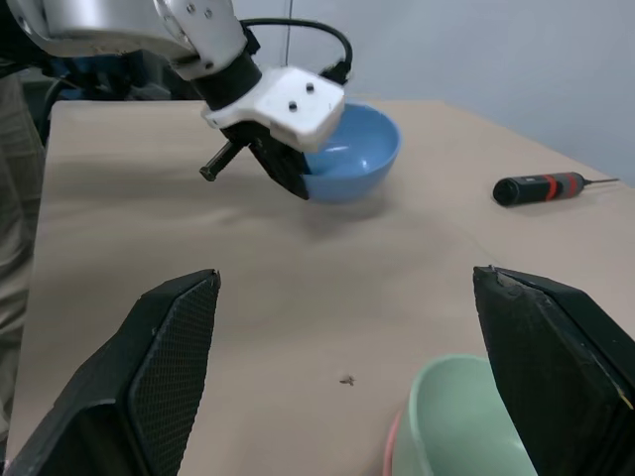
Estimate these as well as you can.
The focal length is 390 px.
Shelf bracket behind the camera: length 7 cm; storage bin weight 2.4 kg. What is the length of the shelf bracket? The shelf bracket is 7 cm long.
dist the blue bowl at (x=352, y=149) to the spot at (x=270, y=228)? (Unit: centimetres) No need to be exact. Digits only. 13
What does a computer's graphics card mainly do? It processes and produces the images shown on the display.
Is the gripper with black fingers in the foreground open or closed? Open
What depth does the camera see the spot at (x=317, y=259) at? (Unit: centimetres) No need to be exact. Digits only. 34
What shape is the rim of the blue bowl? Round
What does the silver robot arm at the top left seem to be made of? Mostly metal
